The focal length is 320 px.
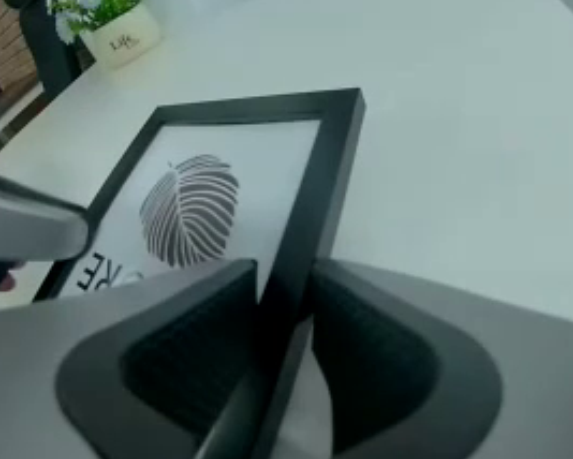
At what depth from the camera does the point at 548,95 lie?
14.1 centimetres

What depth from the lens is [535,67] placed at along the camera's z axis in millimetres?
153

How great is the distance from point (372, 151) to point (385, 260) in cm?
6.6

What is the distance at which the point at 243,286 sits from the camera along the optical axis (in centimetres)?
11.4

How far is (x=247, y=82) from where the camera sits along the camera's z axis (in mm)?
274

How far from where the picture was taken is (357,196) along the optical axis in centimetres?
16.4

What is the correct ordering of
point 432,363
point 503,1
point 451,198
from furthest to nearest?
point 503,1 > point 451,198 > point 432,363

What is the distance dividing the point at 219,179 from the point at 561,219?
154 millimetres

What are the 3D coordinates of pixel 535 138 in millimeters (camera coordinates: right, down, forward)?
(125, -36, 135)

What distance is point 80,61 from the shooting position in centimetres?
70.8

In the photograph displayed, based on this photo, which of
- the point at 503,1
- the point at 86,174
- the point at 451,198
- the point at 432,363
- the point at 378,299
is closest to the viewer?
the point at 432,363

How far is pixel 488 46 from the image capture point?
0.178 meters

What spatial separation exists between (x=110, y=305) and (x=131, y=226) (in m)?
0.101

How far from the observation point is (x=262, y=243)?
141 mm

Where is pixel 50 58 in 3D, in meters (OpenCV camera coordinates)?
(-0.737, -0.457, 0.767)

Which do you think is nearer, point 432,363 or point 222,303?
point 432,363

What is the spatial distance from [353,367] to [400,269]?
0.050m

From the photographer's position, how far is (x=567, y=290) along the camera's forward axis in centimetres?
10.4

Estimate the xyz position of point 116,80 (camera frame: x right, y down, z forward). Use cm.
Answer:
(-27.5, -21.8, 44.2)

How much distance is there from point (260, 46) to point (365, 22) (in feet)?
0.397

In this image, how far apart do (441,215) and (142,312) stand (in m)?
0.122

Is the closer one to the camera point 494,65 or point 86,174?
point 494,65

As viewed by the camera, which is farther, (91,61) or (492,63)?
(91,61)
